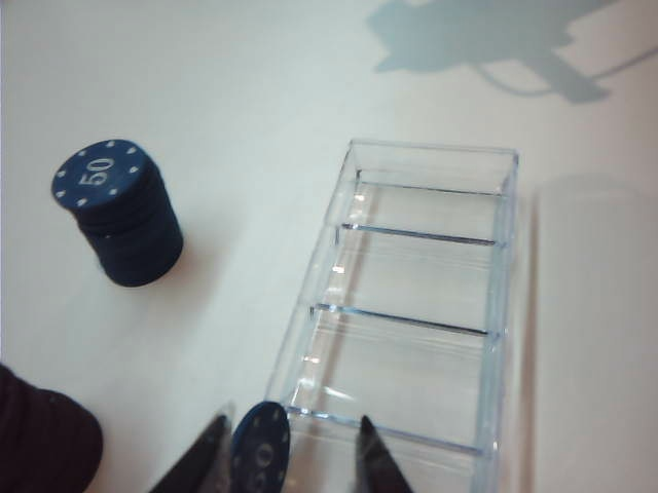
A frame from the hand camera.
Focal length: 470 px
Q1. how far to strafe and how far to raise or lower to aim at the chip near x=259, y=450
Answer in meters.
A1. Shift it 0.01 metres left and 0.04 metres down.

